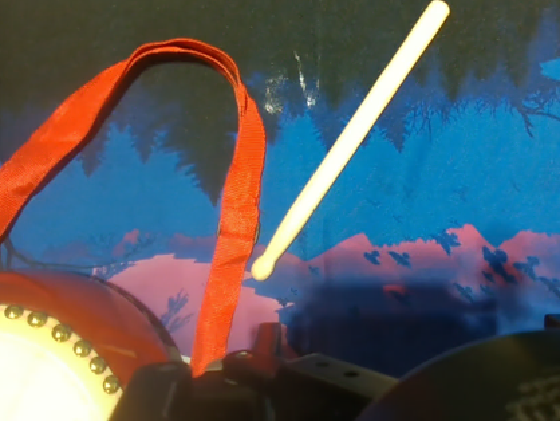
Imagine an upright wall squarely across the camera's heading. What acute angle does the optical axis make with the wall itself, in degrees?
5

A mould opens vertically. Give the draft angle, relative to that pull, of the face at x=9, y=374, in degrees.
81

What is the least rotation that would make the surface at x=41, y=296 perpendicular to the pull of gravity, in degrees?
87

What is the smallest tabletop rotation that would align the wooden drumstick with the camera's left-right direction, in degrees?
56

